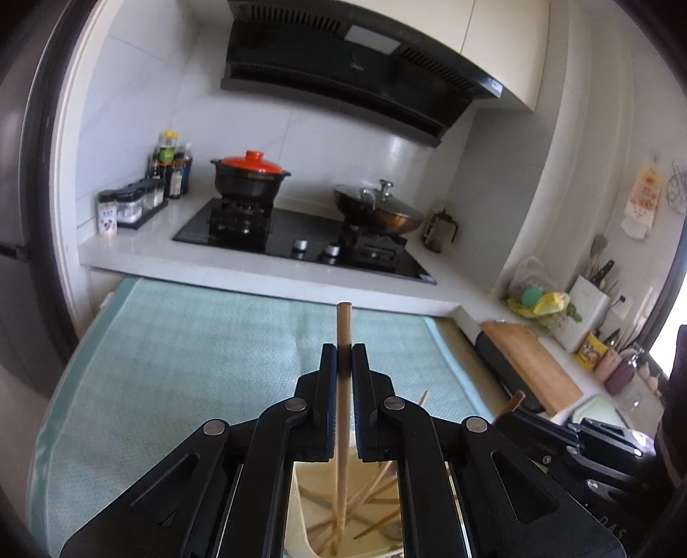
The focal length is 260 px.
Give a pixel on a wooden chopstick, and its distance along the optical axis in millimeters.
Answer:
(342,429), 113 millimeters

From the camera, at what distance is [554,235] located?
29.58 inches

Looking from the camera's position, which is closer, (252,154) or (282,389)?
(282,389)

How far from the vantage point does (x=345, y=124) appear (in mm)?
921

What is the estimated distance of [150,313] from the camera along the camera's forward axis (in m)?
0.41

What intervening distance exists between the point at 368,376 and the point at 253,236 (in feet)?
2.19

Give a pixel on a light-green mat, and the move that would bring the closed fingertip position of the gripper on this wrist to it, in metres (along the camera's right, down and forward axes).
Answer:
[171,365], offset (-0.268, 0.094, 0.213)

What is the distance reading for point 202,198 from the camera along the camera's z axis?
2.849ft

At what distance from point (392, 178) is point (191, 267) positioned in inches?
35.36

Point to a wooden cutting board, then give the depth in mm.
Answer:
(533, 365), 491 mm

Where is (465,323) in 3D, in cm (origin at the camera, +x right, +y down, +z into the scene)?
(34.2, 10.9, 67.2)

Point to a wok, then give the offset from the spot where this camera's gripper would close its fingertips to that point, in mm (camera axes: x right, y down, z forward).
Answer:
[378, 212], offset (104, -237, 590)

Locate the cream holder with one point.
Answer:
[300, 515]

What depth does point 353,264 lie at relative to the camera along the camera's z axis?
724mm

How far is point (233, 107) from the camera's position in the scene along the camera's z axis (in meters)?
0.79

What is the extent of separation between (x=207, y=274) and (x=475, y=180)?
3.480ft

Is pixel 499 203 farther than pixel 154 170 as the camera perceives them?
Yes

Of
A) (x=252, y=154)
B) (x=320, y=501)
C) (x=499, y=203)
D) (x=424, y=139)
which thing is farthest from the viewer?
(x=424, y=139)

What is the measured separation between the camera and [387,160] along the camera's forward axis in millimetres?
1033

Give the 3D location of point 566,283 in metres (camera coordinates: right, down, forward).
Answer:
(0.799, -0.003, 0.693)

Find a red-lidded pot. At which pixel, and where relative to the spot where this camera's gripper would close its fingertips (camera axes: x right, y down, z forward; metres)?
[251,178], offset (-0.244, -0.323, 0.523)

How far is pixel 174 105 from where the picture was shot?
27.29 inches

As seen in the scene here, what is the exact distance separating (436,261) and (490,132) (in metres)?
0.64
